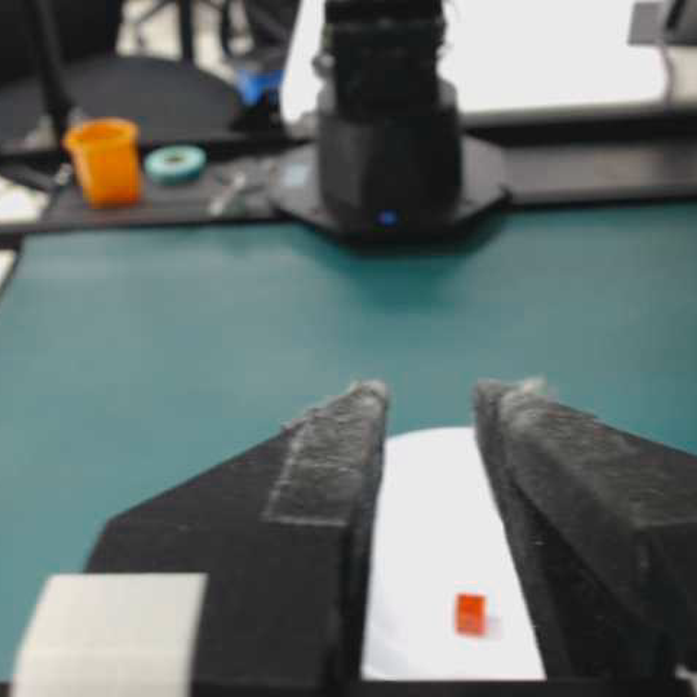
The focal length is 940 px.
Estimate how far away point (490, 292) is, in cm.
68.0
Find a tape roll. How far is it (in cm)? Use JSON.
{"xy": [174, 163], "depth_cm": 86.1}
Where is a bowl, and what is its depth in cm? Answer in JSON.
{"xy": [434, 508], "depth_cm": 46.8}
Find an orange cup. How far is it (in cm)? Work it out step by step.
Location: (105, 161)
Opposite edges: (73, 166), (140, 160)
Size in pixels = √((140 − 73)² + (166 − 160)²) = 67 px
Actual size ≈ 5.5 cm
Depth = focal length × actual size ÷ size in pixels = 940 × 5.5 ÷ 67 = 77.2 cm
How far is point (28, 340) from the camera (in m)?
0.659
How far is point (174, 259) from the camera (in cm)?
74.0
